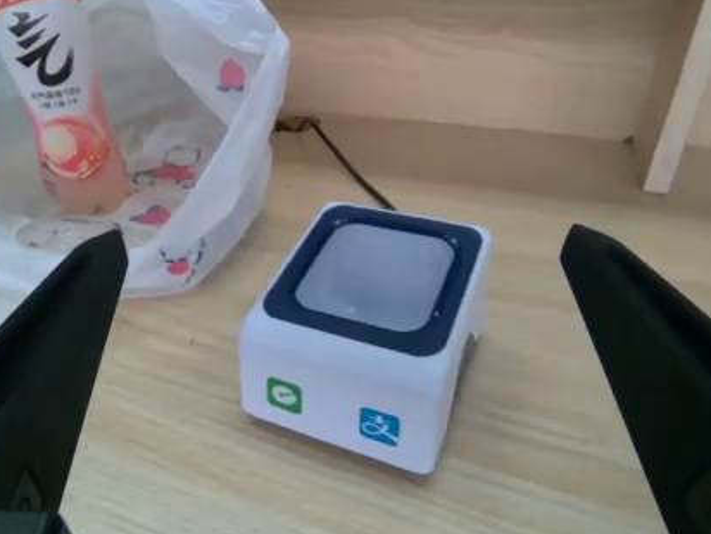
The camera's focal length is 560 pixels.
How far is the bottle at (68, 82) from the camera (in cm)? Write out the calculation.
Actual size ≈ 5.5 cm
Edges: (22, 94), (95, 76)
Apparent size = √((95 − 22)² + (94 − 76)²) = 75 px
Depth = focal length × actual size / apparent size = 560 × 5.5 / 75 = 41.1 cm
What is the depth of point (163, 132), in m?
0.569
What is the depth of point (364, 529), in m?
0.245
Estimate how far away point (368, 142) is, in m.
0.566
